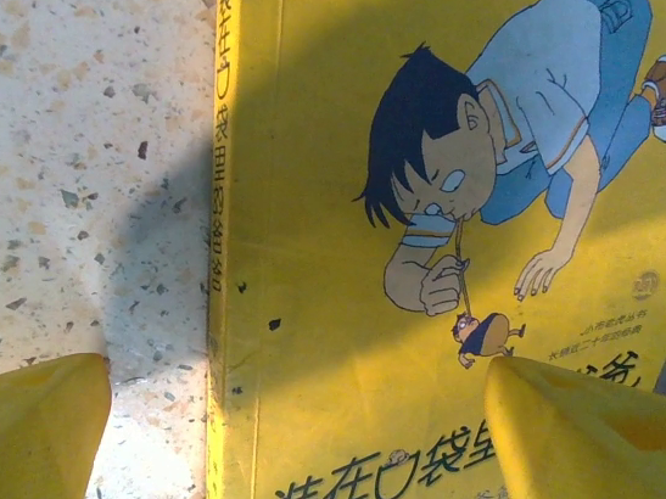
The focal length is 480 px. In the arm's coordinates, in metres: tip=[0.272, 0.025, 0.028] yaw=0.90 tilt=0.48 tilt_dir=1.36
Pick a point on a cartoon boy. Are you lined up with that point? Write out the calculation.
Cartoon boy: at (483, 160)
Spot straight below the gripper: (281, 364)
Gap right in the picture ≈ 0.049 m
Gap up in the picture ≈ 0.040 m
Picture right, in the arm's axes = (cos(yaw), sin(yaw)) = (cos(0.90), sin(0.90)) = (0.622, 0.783)
Picture up, in the arm's axes = (-sin(yaw), cos(yaw)) = (-0.783, 0.622)
Move = gap right × picture right + gap up × picture up = 0.049 × (0.622, 0.783) + 0.040 × (-0.783, 0.622) = (-0.001, 0.063) m
Goal = tip + move = (0.272, 0.025) + (-0.001, 0.063) = (0.271, 0.088) m
Distance to move = √((-0.001)² + 0.063²) = 0.063 m
Lined up (within 0.02 m)? 0.063 ≥ 0.02, so no
